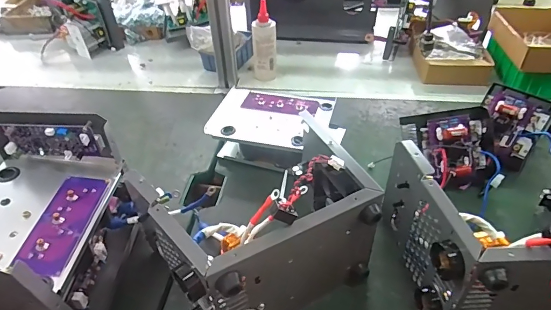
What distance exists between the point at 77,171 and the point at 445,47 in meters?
0.789

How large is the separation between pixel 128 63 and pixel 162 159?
1.530ft

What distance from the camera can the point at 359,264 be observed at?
47.6 centimetres

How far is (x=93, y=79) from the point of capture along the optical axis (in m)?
0.962

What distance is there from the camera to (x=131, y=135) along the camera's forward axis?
0.749 metres

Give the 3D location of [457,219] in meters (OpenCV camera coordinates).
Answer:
(0.180, 0.064, 0.378)

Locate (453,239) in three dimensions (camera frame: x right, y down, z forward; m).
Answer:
(0.174, 0.083, 0.372)

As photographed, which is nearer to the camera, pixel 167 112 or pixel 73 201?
pixel 73 201

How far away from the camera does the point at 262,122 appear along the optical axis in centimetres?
65.5

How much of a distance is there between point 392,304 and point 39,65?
108.3 centimetres

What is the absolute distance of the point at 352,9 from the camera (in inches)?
40.94

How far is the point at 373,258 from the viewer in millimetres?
515

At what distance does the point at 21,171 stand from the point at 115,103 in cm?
39.0

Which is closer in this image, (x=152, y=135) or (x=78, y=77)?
(x=152, y=135)

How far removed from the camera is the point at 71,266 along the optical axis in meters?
0.392

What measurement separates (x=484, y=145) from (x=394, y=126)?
0.593 ft

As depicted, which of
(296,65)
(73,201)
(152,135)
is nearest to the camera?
(73,201)

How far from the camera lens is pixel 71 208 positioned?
441 mm

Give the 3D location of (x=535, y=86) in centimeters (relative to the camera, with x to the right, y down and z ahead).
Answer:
(52.6, -13.8, 77.2)

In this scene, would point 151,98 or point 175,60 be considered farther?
point 175,60

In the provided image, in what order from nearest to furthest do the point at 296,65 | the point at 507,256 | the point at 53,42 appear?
the point at 507,256, the point at 296,65, the point at 53,42

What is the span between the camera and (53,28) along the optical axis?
3.761 ft

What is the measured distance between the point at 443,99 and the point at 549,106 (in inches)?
9.04
